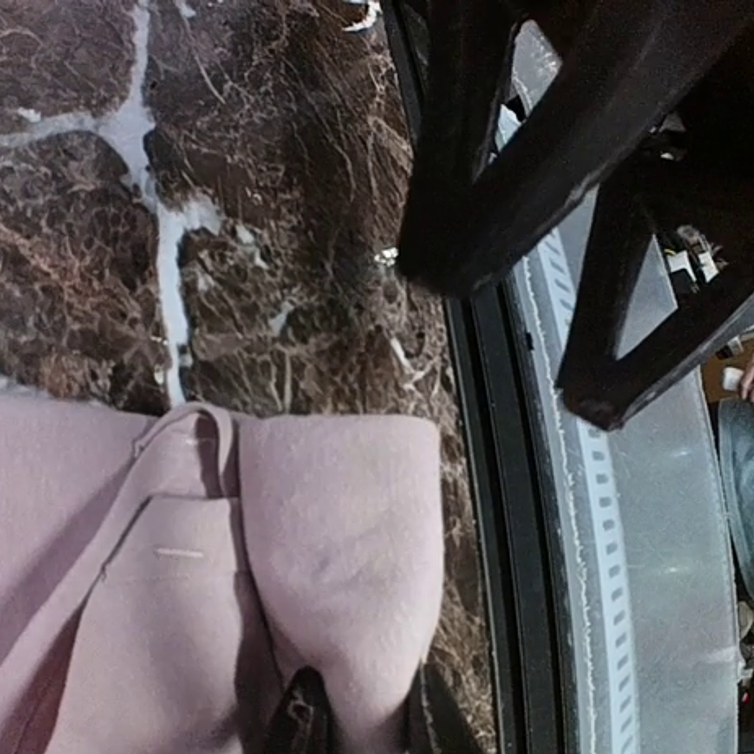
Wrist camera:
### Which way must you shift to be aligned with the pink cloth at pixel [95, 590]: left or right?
The pink cloth? left.

